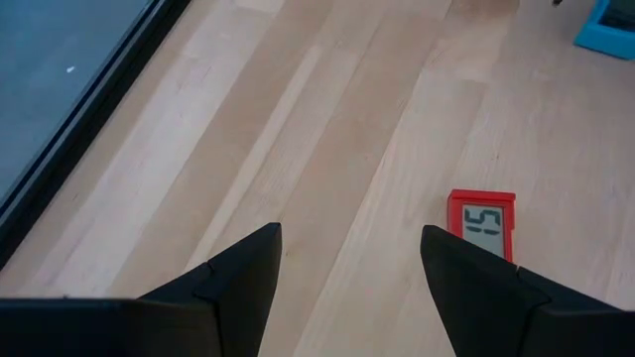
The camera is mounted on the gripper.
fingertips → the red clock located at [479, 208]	11 cm
